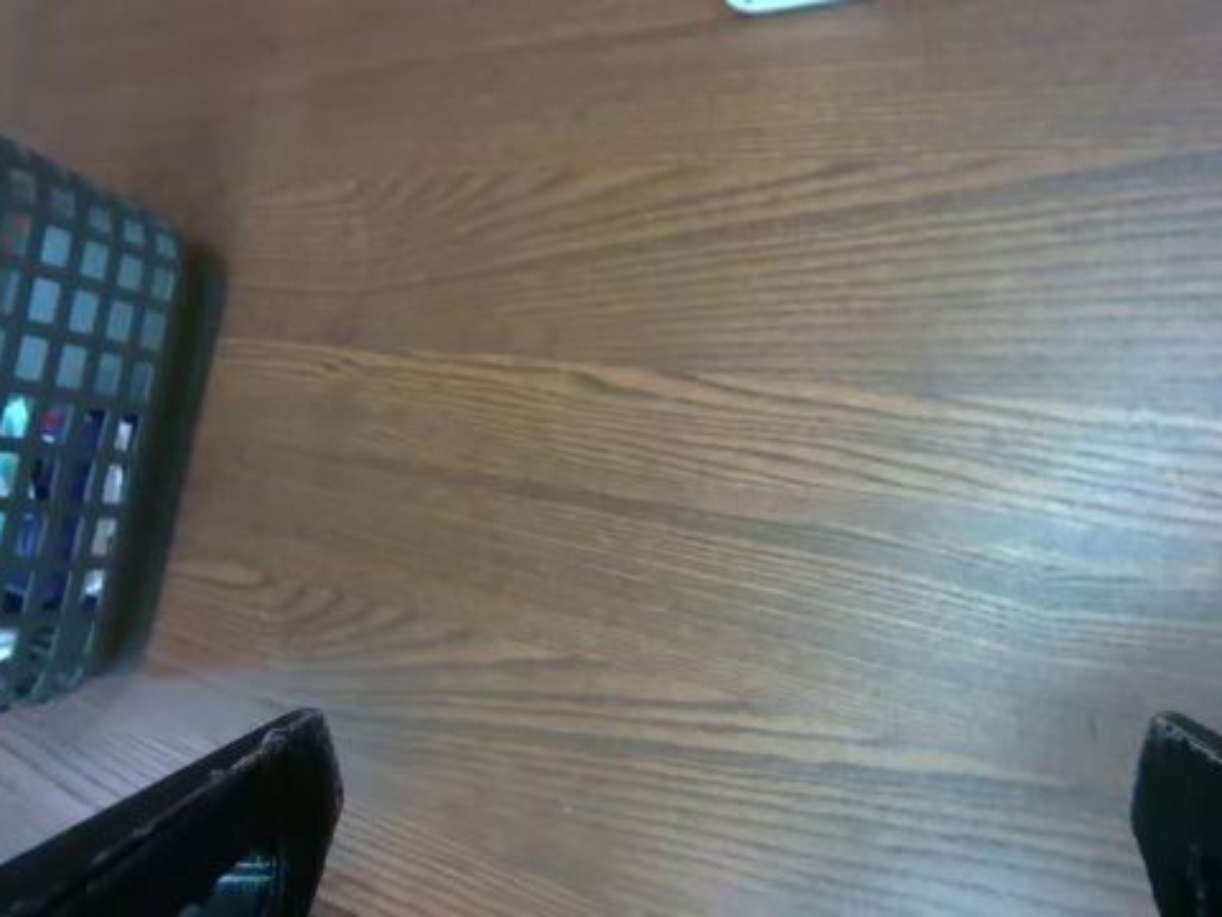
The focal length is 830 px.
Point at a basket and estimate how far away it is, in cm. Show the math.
Location: (52, 485)
Endpoints: (72, 171), (72, 689)
Span in pixels = 689 − 171 = 518 px
True span ≈ 34.9 cm
Distance = focal length × true span / span in pixels = 830 × 34.9 / 518 = 55.9 cm
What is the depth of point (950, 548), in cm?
38.7
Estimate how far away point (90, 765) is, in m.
0.62
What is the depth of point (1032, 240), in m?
0.39
